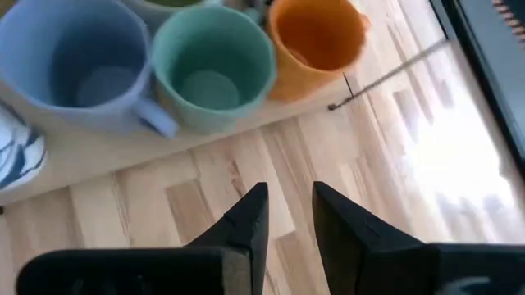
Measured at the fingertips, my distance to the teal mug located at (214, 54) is 18 cm.
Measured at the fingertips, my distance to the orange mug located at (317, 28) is 21 cm.
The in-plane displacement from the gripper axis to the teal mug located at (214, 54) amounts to 6 cm left and 5 cm up.
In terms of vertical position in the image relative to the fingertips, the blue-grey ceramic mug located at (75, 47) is further up.
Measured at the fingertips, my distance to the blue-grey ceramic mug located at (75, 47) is 21 cm.
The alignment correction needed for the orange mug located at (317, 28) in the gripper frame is 4 cm right and 7 cm up.
